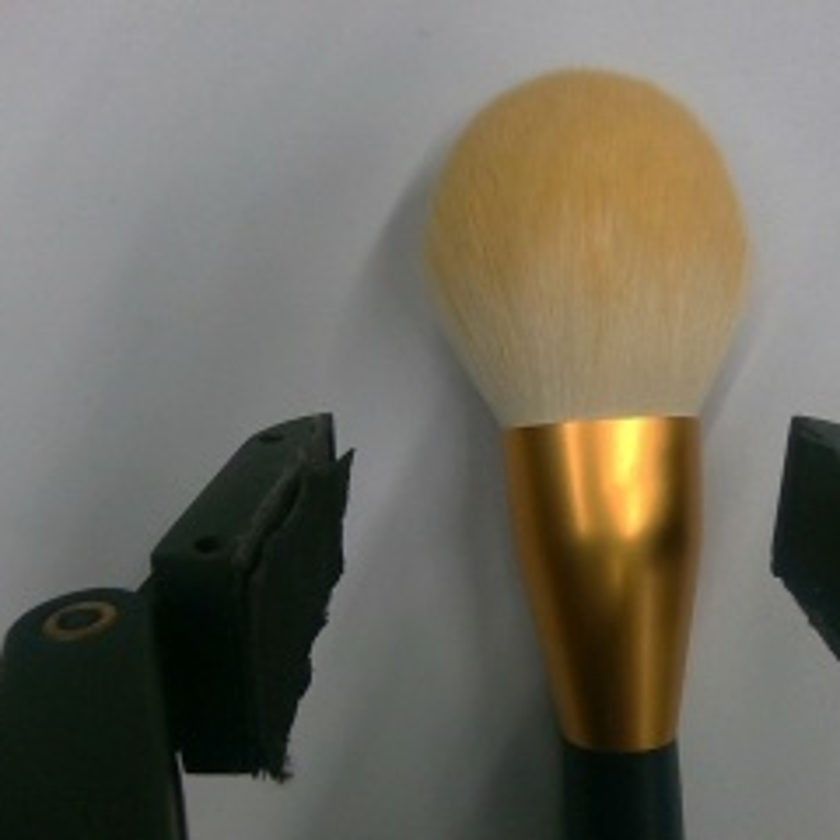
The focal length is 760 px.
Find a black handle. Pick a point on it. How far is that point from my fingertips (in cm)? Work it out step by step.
Where the fingertips would meet: pixel (558, 470), depth ≈ 11.4 cm
Black handle: pixel (624, 803), depth ≈ 10.6 cm
Ahead = object depth - fingertip depth = 10.6 - 11.4 = -0.8 cm
Right of the fingertips ≈ 0.9 cm
Down from the fingertips ≈ 4.6 cm
Straight-line distance = √(ahead² + right² + down²) = √((-0.8)² + 0.9² + 4.6²) = 4.8 cm
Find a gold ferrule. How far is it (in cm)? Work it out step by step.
Position in the image: (603, 474)
Opposite edges: (601, 423), (615, 751)
Apparent size = √((615 - 601)² + (751 - 423)²) = 328 px
Physical size ≈ 4.6 cm
Depth = focal length · physical size / apparent size = 760 · 4.6 / 328 = 10.7 cm
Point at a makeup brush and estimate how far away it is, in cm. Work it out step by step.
Position in the image: (582, 232)
Opposite edges: (551, 680), (601, 73)
Apparent size = √((601 - 551)² + (680 - 73)²) = 609 px
Physical size ≈ 8.6 cm
Depth = focal length · physical size / apparent size = 760 · 8.6 / 609 = 10.7 cm
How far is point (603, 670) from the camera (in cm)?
10.6
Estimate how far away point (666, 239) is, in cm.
10.1
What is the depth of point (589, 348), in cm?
10.2
